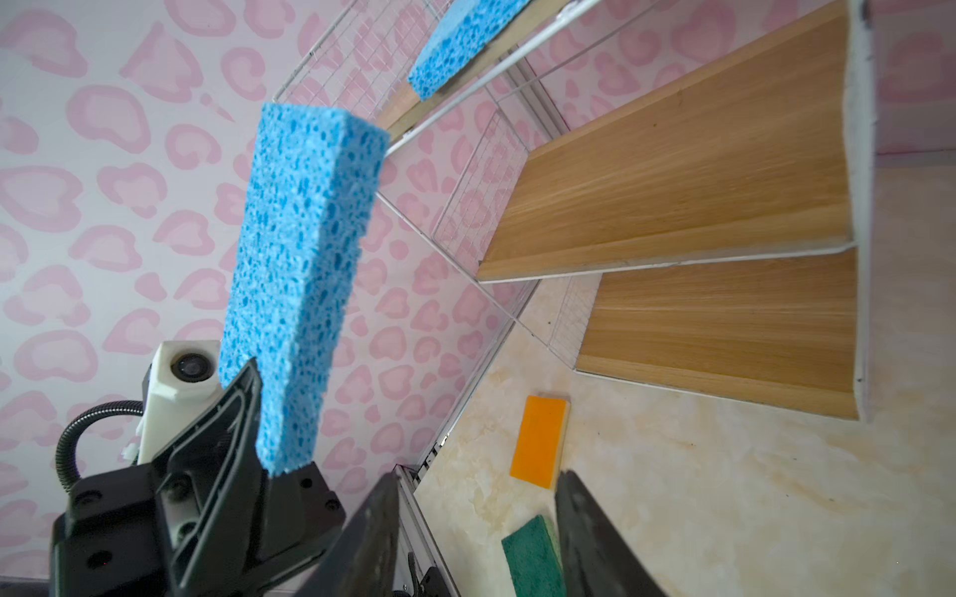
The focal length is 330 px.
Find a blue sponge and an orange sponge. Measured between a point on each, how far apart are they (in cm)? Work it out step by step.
Blue sponge: pixel (320, 150), depth ~ 10.4 cm
Orange sponge: pixel (536, 465), depth ~ 47.7 cm
Difference in the image plane ~ 29.7 cm
Depth difference = 47.7 - 10.4 = 37.3 cm
Total distance = sqrt(difference in the image plane**2 + depth difference**2) = sqrt(29.7**2 + 37.3**2) = 47.7 cm
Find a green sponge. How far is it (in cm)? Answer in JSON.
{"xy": [529, 546], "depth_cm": 42.6}
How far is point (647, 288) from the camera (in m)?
0.496
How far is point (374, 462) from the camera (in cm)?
69.2
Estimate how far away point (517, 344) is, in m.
0.644
